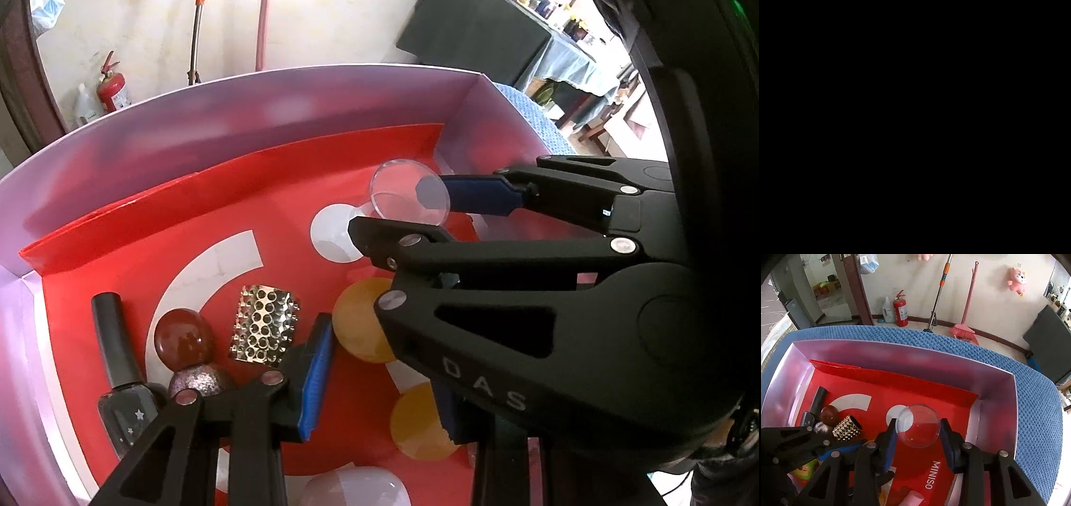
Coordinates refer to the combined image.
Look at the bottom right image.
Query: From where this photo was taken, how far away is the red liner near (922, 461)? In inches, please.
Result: 4.6 inches
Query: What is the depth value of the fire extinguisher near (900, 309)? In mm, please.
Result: 1118 millimeters
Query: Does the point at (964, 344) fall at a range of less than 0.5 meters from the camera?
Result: Yes
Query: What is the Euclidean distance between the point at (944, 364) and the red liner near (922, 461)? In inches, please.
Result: 4.0 inches
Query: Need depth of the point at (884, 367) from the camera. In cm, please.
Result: 13.8 centimeters
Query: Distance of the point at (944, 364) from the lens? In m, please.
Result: 0.110 meters
